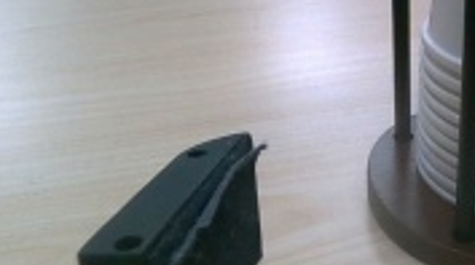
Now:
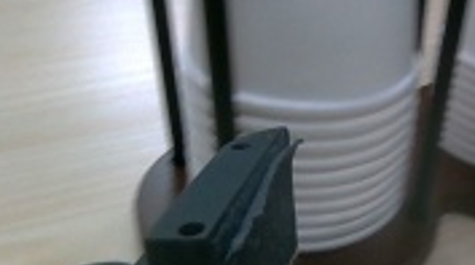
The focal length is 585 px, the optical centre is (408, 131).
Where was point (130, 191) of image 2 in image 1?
[362, 160]
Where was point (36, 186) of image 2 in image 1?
[282, 152]
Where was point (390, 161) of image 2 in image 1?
out of view
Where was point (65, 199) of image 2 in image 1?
[306, 164]
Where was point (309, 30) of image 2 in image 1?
out of view
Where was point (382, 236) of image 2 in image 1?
out of view
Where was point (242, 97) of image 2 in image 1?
out of view
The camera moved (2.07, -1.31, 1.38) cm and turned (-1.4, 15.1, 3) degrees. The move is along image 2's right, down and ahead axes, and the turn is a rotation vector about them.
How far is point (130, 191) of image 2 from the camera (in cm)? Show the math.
Match in image 1: (362, 160)
Lens distortion: small
With the camera's turn undone = (362, 160) rotated by (1.4, -15.1, -3) degrees = (201, 154)
Disparity in x = 201 - 130 = 71 px
Pixels from centre = 201 - 408 = -207 px
Depth = (focal length × move right - pixels from centre × move ahead) / disparity = (585 × 2.07 - (-207) × 1.38) / 71 = (1210.95 - (-285.66)) / 71 = 1496.61 / 71 = 21.1 cm
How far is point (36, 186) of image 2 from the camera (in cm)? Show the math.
Match in image 1: (282, 152)
Lens distortion: small
With the camera's turn undone = (282, 152) rotated by (1.4, -15.1, -3) degrees = (108, 151)
Disparity in x = 108 - 36 = 72 px
Pixels from centre = 108 - 408 = -300 px
Depth = (focal length × move right - pixels from centre × move ahead) / disparity = (585 × 2.07 - (-300) × 1.38) / 72 = (1210.95 - (-414)) / 72 = 1624.95 / 72 = 22.6 cm
